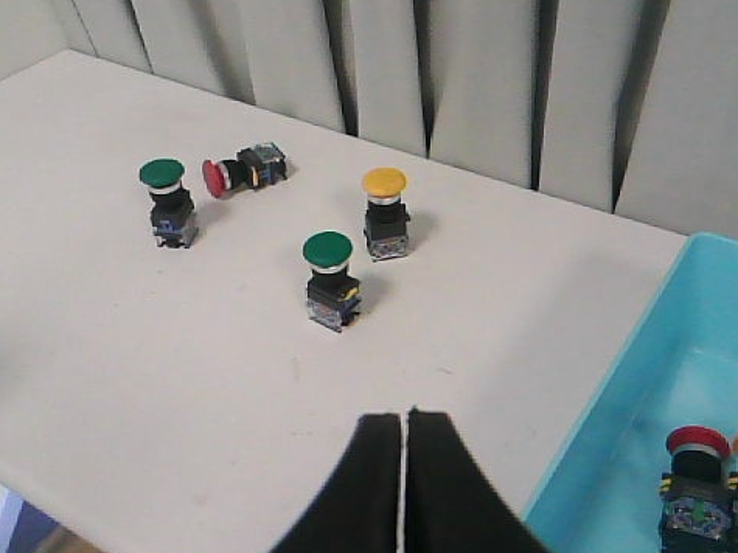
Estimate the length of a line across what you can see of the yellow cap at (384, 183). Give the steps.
Real span ~ 3.8 cm
Edge pixels: (362, 183), (406, 183)
Span in the image = 406 - 362 = 44 px
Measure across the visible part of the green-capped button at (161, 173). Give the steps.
Real span ~ 3.7 cm
Edge pixels: (140, 173), (182, 173)
Span in the image = 182 - 140 = 42 px
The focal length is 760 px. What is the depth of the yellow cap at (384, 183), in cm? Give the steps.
Distance from the camera = focal length * real span / span in the image = 760 * 3.8 / 44 = 65.6 cm
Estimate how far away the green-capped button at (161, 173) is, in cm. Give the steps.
Distance from the camera = focal length * real span / span in the image = 760 * 3.7 / 42 = 67.0 cm
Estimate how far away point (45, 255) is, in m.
0.71
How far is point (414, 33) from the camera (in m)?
0.73
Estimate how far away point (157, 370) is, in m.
0.60
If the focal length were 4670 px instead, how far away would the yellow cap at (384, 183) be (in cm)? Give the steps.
Distance from the camera = focal length * real span / span in the image = 4670 * 3.8 / 44 = 403.3 cm
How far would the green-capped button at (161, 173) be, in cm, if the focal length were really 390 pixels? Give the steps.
Distance from the camera = focal length * real span / span in the image = 390 * 3.7 / 42 = 34.4 cm
